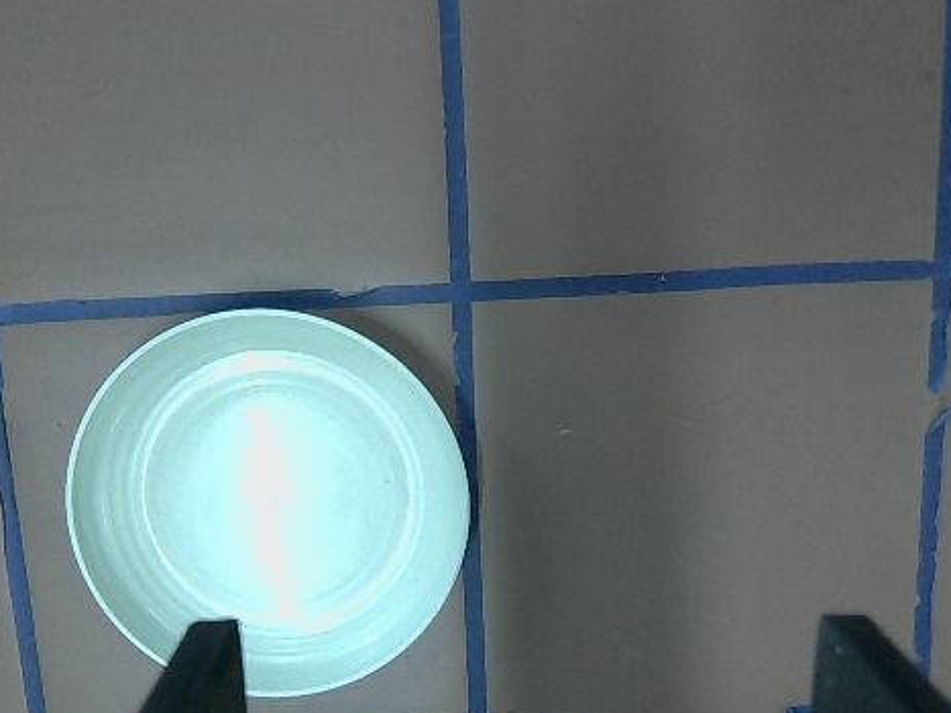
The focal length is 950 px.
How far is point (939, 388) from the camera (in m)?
0.483
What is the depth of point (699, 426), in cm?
48.7
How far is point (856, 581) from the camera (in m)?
0.502
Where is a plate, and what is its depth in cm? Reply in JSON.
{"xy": [267, 477], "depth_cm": 48.4}
